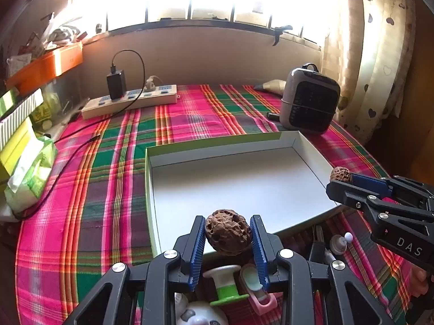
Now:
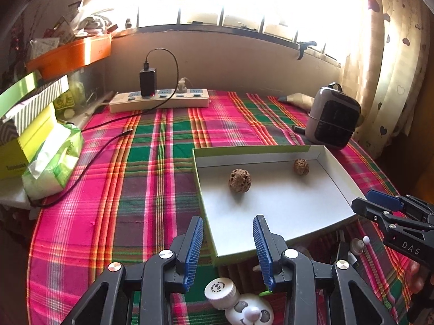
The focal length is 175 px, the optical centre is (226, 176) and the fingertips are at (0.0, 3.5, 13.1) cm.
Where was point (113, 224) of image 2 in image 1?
[78, 230]
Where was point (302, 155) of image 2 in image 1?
[274, 143]
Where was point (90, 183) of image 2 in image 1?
[60, 191]
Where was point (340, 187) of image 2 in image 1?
[318, 175]
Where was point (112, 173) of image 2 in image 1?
[78, 180]
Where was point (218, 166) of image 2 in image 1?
[177, 163]
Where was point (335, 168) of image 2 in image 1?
[311, 153]
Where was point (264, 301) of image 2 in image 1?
[216, 311]
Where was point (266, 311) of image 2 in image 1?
[217, 322]
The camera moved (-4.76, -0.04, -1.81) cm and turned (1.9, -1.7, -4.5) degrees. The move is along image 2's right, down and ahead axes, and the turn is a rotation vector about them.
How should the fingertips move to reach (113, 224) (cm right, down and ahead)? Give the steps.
Match in image 1: (78, 230)
Lens distortion: too large to triangulate
Depth by eye ≈ 16.8 cm
Right of the camera ≈ -13.3 cm
Down from the camera ≈ 5.7 cm
Offset = (right, down, depth) - fingertips = (-13.3, 5.7, 16.8) - (0.0, 3.5, 13.1) = (-13.3, 2.2, 3.7) cm
If I closed now, would that point be between the fingertips? no
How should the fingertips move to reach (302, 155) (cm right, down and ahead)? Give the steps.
Match in image 1: (274, 143)
Lens distortion: too large to triangulate
Depth by eye ≈ 29.2 cm
Right of the camera ≈ 13.5 cm
Down from the camera ≈ -3.6 cm
Offset = (right, down, depth) - fingertips = (13.5, -3.6, 29.2) - (0.0, 3.5, 13.1) = (13.5, -7.1, 16.1) cm
If I closed now, would that point be between the fingertips? no
